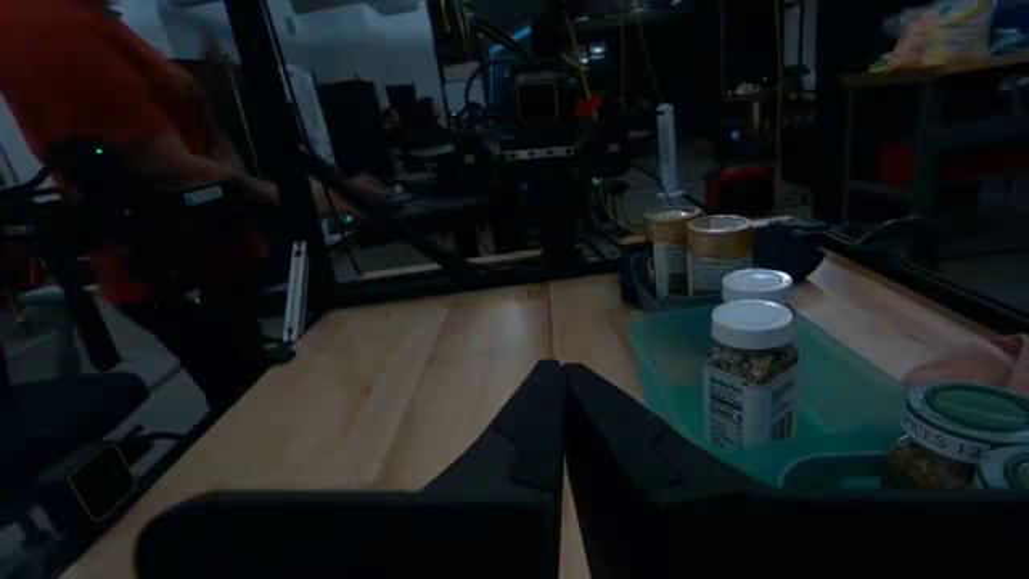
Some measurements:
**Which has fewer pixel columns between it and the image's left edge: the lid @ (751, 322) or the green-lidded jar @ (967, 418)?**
the lid

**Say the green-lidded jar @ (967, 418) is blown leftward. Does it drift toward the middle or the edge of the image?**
the middle

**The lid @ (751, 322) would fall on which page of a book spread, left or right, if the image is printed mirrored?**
left

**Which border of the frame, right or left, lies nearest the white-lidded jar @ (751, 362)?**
right

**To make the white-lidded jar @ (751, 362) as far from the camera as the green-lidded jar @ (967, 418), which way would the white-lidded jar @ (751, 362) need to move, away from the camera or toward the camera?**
toward the camera

